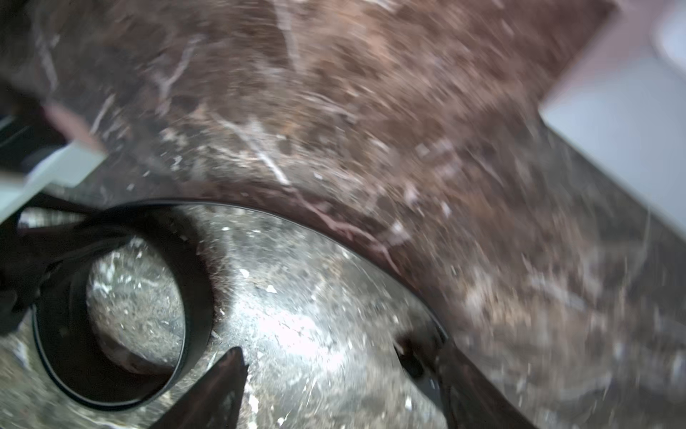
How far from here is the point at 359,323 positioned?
208 millimetres

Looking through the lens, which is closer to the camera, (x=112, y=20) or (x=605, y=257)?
(x=605, y=257)

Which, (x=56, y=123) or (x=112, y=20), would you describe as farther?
(x=112, y=20)

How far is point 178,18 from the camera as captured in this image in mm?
220

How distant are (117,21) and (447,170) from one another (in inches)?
12.96

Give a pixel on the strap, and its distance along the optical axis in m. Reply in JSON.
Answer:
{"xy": [198, 293], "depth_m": 0.207}

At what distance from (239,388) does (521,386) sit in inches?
8.84

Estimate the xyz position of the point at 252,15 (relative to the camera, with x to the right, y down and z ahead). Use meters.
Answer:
(-0.078, -0.169, 0.213)

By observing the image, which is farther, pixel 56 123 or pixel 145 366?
pixel 145 366

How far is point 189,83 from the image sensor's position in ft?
0.723

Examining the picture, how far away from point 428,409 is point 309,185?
20.5 centimetres

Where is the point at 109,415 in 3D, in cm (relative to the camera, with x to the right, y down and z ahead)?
(-22.3, 17.6, 23.2)

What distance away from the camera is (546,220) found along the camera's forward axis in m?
0.192

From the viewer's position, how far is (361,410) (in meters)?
0.209

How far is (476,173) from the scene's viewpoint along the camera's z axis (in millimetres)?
197

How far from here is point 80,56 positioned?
9.07 inches

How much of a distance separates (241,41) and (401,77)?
0.145 meters

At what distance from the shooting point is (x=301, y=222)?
0.694ft
